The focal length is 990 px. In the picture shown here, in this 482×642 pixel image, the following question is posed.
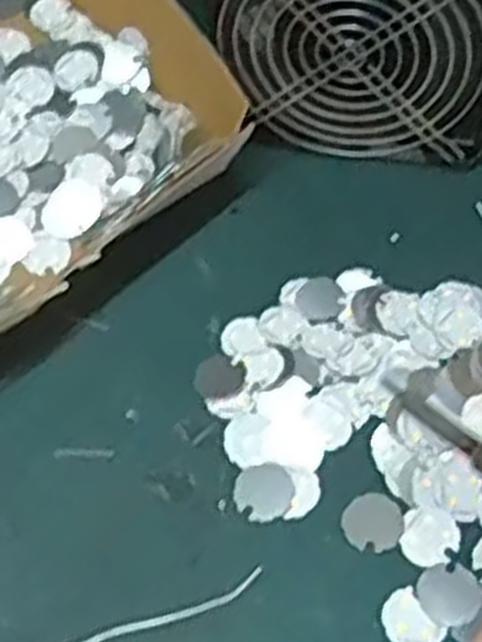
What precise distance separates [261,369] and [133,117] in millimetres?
162

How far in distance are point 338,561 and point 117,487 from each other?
0.097 meters

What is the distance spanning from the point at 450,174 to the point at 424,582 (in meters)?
0.225

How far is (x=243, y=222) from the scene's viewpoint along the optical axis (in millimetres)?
518

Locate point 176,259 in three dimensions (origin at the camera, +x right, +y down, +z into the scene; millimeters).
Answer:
(-33, -32, 507)

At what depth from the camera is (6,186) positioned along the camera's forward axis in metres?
0.507

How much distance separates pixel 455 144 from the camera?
0.525m

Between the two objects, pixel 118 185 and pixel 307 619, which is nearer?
pixel 307 619

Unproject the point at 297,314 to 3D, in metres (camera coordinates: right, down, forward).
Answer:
(0.028, -0.004, 0.479)

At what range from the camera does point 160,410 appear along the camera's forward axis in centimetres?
45.3

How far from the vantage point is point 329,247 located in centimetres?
51.2

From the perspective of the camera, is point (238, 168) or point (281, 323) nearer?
point (281, 323)

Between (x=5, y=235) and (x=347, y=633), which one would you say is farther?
(x=5, y=235)

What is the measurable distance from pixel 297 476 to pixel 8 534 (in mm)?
120

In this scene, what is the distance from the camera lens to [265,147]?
0.539 metres

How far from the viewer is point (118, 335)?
47.8 cm

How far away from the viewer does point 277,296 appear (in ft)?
1.612

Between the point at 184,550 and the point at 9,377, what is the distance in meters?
0.120

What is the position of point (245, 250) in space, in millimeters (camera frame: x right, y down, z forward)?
(3, -37, 509)

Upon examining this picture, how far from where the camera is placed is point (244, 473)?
43.3cm

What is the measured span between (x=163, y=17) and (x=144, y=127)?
60 mm

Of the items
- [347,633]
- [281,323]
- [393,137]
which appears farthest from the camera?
[393,137]

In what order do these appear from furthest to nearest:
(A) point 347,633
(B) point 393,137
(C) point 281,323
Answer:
(B) point 393,137 > (C) point 281,323 > (A) point 347,633
